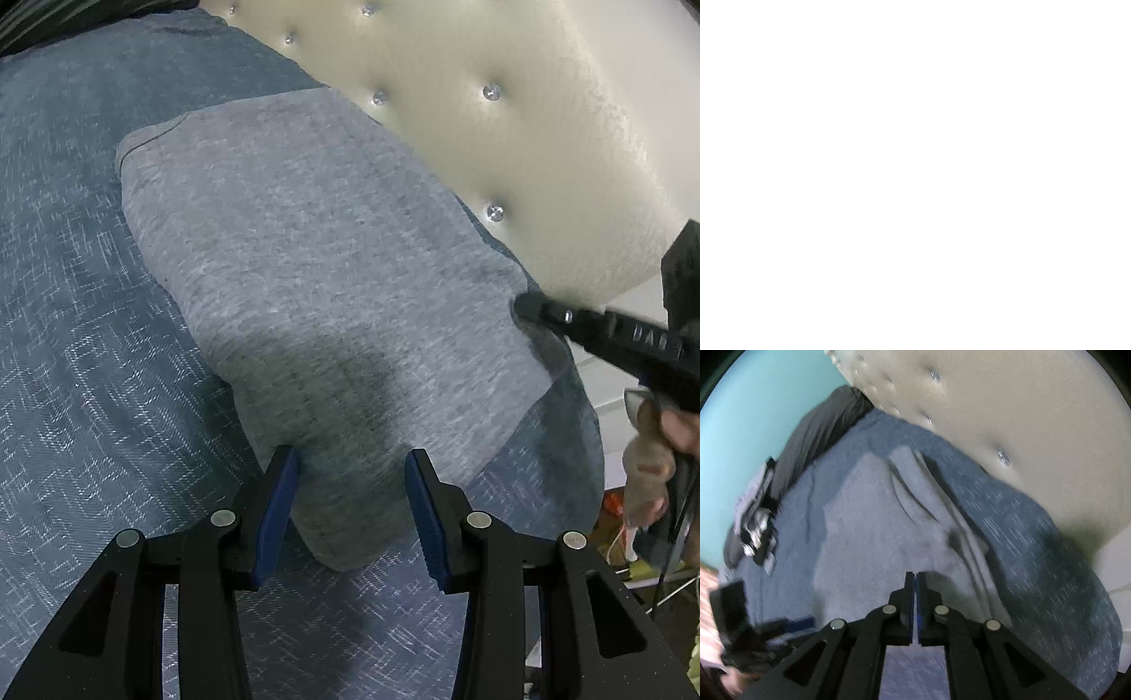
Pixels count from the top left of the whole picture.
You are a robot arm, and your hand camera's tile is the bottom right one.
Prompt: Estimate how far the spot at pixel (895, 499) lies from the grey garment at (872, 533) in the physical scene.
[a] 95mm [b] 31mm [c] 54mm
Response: [c]

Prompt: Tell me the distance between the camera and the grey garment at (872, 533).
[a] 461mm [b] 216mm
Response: [b]

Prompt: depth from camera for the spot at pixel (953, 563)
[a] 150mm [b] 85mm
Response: [a]

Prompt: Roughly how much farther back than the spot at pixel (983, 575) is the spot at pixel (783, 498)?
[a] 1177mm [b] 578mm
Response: [b]

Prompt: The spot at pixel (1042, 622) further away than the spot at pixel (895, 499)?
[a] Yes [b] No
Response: [b]

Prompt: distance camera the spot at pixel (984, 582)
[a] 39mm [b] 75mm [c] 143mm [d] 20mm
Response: [c]

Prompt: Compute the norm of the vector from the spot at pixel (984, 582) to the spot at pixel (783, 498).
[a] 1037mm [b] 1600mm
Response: [a]

